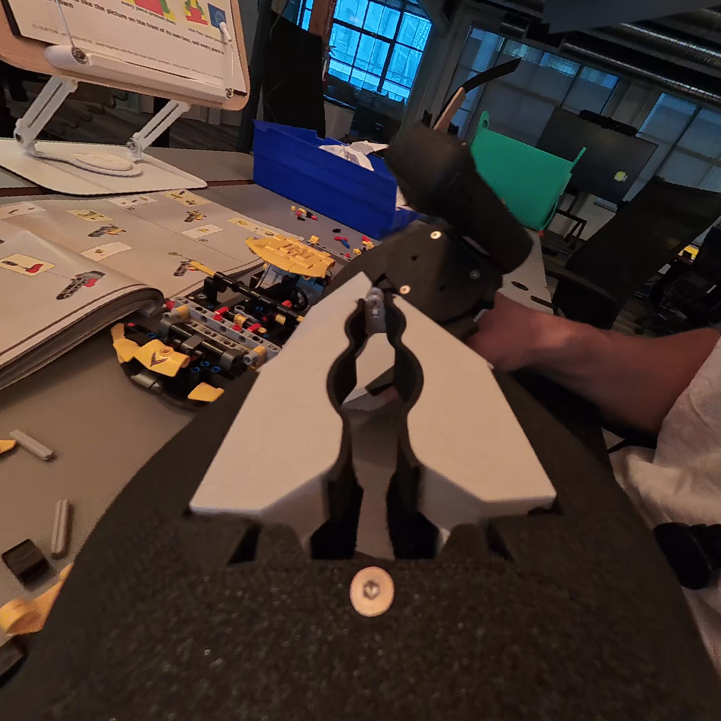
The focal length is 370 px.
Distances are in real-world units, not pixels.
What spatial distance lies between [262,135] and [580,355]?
23.99 inches

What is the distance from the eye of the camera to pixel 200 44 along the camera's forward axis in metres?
0.450

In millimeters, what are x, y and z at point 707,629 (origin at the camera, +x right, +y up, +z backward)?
(193, -147, -206)

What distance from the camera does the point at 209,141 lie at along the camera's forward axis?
3.844 meters

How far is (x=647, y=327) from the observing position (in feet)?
11.261

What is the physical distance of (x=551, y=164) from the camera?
4.138ft

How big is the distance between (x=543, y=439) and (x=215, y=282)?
0.273 metres

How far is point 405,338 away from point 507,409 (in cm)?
3.6

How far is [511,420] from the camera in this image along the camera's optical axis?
81 mm

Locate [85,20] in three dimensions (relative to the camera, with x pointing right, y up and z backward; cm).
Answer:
(-25.9, 32.3, -34.0)

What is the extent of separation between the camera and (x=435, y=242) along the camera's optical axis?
228 millimetres

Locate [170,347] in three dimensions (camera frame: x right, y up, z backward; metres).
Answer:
(-0.115, 0.010, -0.232)

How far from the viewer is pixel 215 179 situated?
0.615m

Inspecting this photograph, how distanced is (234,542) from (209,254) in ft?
1.258

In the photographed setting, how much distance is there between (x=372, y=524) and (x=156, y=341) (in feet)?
0.549

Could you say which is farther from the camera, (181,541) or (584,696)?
(181,541)

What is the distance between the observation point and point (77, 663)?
5.2 centimetres

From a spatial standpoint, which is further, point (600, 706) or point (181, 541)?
point (181, 541)

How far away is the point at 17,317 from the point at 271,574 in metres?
0.258

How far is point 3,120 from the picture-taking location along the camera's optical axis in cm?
188.9
